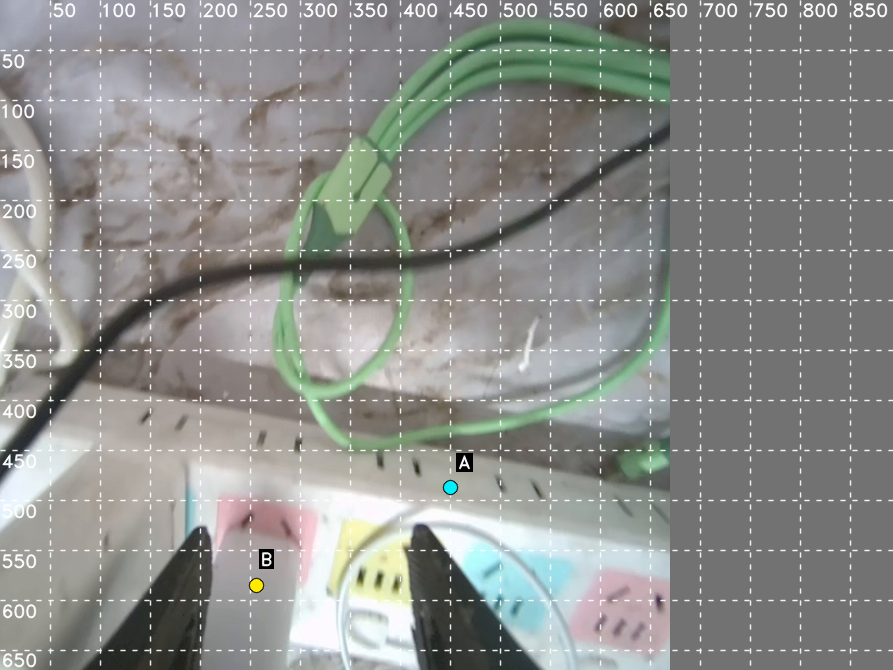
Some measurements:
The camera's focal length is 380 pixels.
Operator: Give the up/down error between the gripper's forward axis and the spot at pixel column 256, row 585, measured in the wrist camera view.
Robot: down: 2.6 centimetres
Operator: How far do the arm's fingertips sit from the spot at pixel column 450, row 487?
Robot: 5.4 centimetres
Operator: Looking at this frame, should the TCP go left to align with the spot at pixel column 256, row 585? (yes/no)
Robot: yes
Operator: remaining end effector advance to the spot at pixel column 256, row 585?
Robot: 0.6 centimetres
